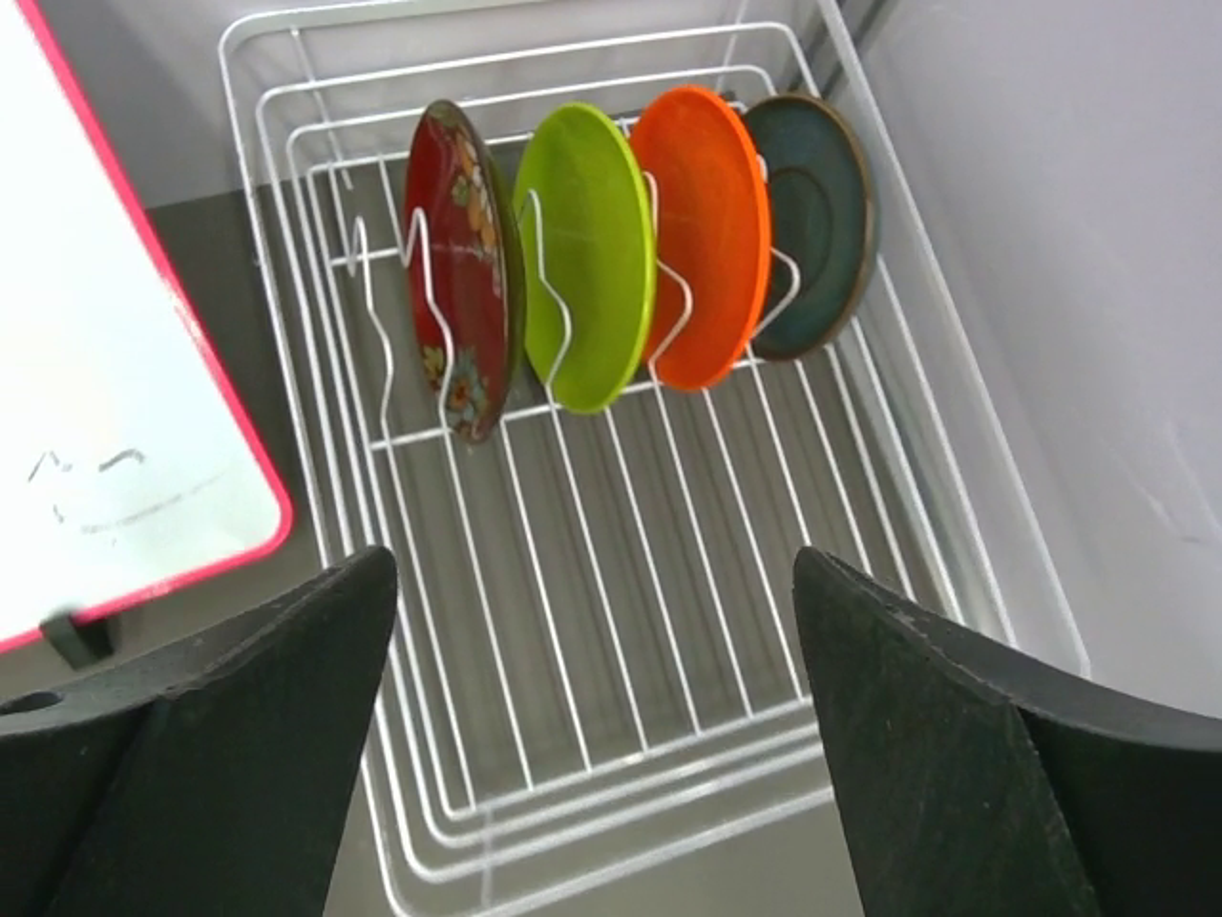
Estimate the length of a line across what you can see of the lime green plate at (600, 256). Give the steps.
Actual size: about 14.5 cm
Edges: (574, 103), (599, 410)
Apparent size = sqrt((599 - 574)^2 + (410 - 103)^2) = 308 px
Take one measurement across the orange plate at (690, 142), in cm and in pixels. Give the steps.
Actual size: about 14.0 cm
Edges: (689, 86), (723, 376)
Apparent size = sqrt((723 - 689)^2 + (376 - 86)^2) = 292 px
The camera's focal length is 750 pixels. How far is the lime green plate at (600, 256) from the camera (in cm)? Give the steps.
Distance from the camera = focal length * actual size / apparent size = 750 * 14.5 / 308 = 35.3 cm
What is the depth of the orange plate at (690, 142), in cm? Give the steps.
Distance from the camera = focal length * actual size / apparent size = 750 * 14.0 / 292 = 36.0 cm
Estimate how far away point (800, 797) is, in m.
0.41
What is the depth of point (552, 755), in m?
0.40
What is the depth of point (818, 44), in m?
0.46
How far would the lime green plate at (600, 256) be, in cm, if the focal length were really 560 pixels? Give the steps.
Distance from the camera = focal length * actual size / apparent size = 560 * 14.5 / 308 = 26.4 cm
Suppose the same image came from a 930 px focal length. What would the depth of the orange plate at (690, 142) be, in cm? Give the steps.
Distance from the camera = focal length * actual size / apparent size = 930 * 14.0 / 292 = 44.6 cm
